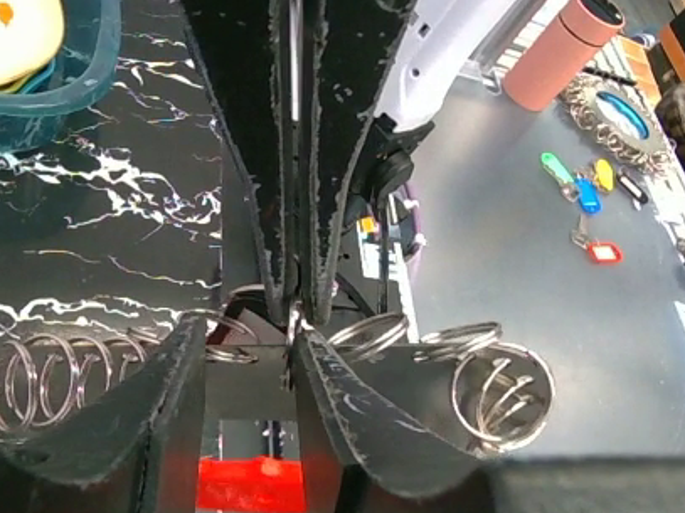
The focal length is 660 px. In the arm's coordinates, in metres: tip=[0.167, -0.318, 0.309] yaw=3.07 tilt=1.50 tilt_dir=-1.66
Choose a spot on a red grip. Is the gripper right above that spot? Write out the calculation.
Red grip: pixel (265, 486)
Where the gripper would land: (241, 361)
Error right in the picture ≈ 0.026 m
Error up in the picture ≈ -0.011 m
Picture right, in the arm's axes = (cos(yaw), sin(yaw)) = (cos(3.07), sin(3.07)) = (-0.997, 0.072)
Picture up, in the arm's axes = (-sin(yaw), cos(yaw)) = (-0.072, -0.997)
Move = error right * picture right + error up * picture up = 0.026 * (-0.997, 0.072) + (-0.011) * (-0.072, -0.997) = (-0.025, 0.013) m
Target = tip + move = (0.167, -0.318) + (-0.025, 0.013) = (0.142, -0.305) m
Distance to move = sqrt((-0.025)^2 + 0.013^2) = 0.028 m
Lined up (within 0.02 m)? 0.028 >= 0.02, so no
